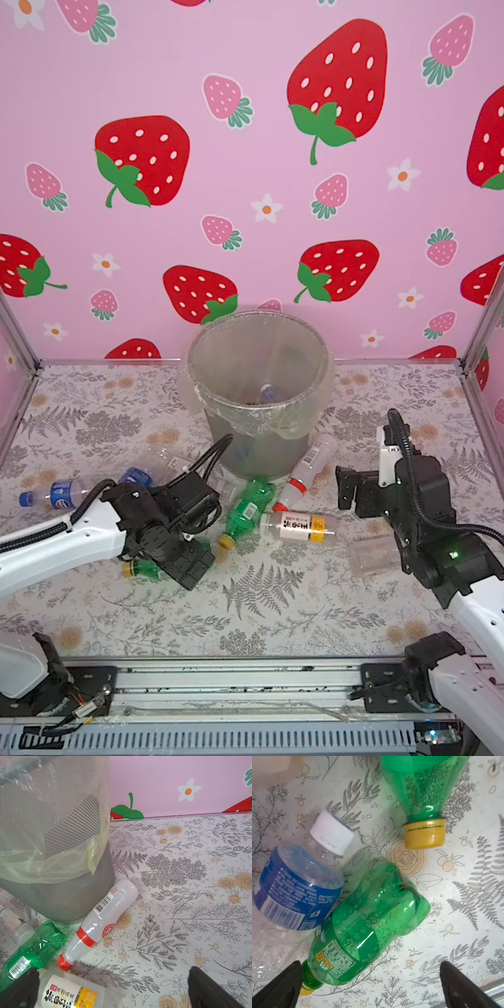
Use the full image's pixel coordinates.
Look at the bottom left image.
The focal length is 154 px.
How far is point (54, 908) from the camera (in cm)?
28.4
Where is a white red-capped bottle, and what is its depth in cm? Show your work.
Location: (103, 919)
Endpoints: (86, 916), (106, 935)
Size in the image = √((106 − 86)² + (935 − 916)²) = 28 px
Real size ≈ 5.3 cm
Depth = focal length × real size ÷ size in the image = 154 × 5.3 ÷ 28 = 29.1 cm
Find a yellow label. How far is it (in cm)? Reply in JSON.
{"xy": [72, 1002], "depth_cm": 22.6}
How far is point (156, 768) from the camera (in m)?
0.430
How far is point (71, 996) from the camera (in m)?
0.230
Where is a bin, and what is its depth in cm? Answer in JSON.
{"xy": [63, 897], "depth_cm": 26.3}
